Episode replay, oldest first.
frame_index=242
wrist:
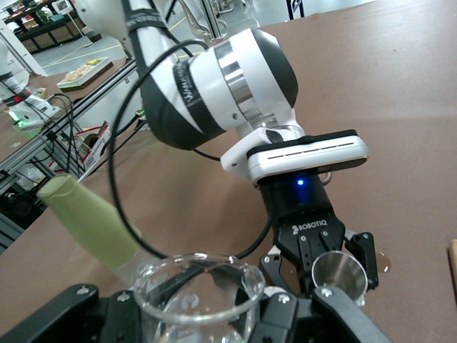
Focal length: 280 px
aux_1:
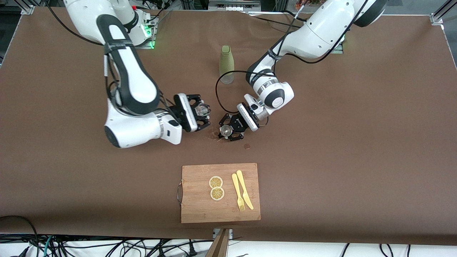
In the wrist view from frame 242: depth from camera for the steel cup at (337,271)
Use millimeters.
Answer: 210 mm
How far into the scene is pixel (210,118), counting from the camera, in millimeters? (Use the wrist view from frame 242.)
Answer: 299 mm
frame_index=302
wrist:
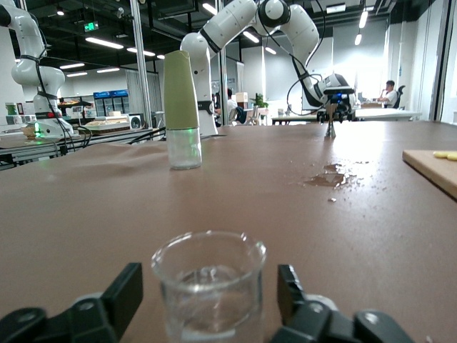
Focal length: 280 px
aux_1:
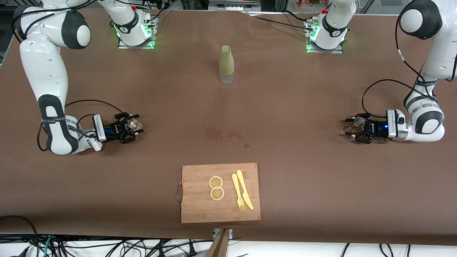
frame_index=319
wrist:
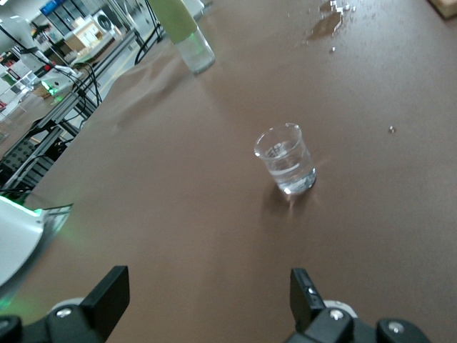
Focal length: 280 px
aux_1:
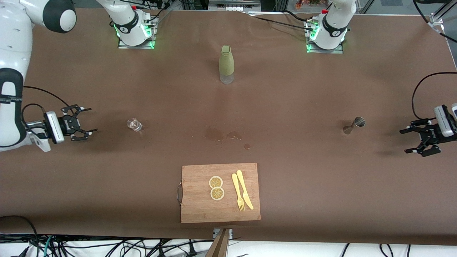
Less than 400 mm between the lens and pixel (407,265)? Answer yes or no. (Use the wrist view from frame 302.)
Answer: yes
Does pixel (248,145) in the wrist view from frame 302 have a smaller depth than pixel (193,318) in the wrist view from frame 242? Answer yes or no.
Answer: no
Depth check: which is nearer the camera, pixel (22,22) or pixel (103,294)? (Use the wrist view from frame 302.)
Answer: pixel (103,294)
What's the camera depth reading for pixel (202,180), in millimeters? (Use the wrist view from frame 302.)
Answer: 484 mm
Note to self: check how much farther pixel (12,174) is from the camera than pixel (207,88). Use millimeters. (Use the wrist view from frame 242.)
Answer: 941 mm
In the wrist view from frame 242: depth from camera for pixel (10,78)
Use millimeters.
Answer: 1275 mm
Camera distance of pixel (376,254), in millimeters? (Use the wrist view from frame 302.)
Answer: 226 mm
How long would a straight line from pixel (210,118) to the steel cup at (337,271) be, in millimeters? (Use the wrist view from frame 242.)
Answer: 191 mm
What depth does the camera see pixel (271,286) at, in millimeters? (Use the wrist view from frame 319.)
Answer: 243 mm
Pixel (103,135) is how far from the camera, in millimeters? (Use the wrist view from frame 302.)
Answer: 1757 mm
